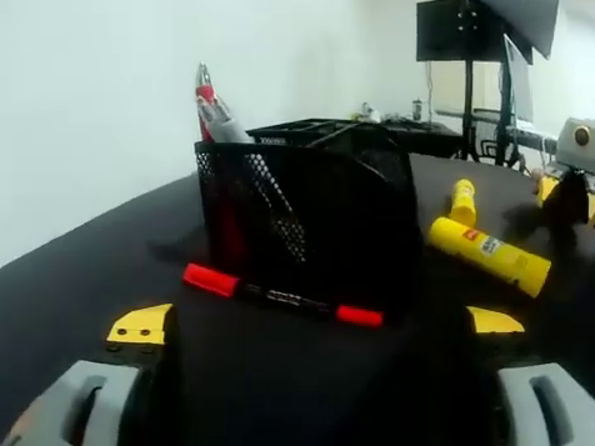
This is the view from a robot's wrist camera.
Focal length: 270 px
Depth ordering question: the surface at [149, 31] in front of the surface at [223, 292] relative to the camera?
No.
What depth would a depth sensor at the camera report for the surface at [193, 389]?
107 mm or so.
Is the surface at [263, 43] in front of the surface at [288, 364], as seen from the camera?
No.
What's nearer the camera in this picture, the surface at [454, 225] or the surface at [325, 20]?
The surface at [454, 225], it seems.
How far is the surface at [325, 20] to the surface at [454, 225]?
Roughly 1146 mm in a straight line.
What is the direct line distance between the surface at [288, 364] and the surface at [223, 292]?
The distance is about 72 mm.
